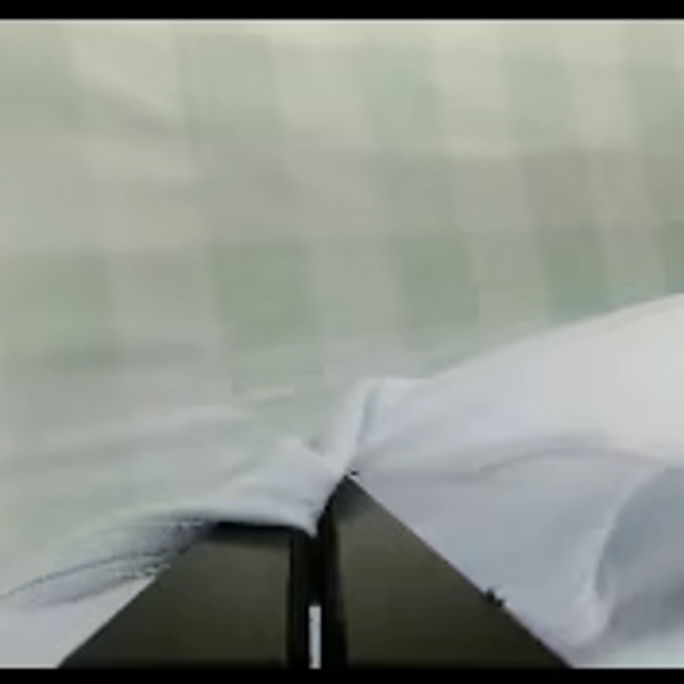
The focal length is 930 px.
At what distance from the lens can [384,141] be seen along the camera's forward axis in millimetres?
369

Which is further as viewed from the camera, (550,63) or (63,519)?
(550,63)

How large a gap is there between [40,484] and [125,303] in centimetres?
6.6

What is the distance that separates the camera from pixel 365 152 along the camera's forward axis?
0.364 metres

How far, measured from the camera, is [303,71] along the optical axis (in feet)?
1.161

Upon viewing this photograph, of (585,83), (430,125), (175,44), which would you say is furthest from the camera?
(585,83)

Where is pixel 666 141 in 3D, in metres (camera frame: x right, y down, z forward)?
(0.157, -0.097, 0.452)

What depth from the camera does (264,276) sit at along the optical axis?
33.8 centimetres

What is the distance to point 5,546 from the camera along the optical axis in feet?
0.915

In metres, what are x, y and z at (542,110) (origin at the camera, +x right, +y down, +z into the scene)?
(0.089, -0.103, 0.414)

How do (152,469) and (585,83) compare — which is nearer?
(152,469)

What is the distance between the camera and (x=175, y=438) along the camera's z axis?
0.311m

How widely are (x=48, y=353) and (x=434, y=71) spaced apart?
7.78 inches

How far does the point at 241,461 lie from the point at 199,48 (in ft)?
0.487

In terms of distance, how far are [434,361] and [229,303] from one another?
0.290 ft

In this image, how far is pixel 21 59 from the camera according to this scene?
30.1 centimetres

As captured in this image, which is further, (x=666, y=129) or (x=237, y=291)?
(x=666, y=129)

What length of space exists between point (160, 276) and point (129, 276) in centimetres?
1.1

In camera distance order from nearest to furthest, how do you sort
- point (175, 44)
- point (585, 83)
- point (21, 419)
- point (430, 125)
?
point (21, 419) → point (175, 44) → point (430, 125) → point (585, 83)

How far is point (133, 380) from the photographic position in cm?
30.7

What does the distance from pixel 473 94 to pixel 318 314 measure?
124 mm

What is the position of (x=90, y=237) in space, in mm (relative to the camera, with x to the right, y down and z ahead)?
(-84, -35, 308)

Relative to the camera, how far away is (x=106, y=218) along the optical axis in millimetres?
312
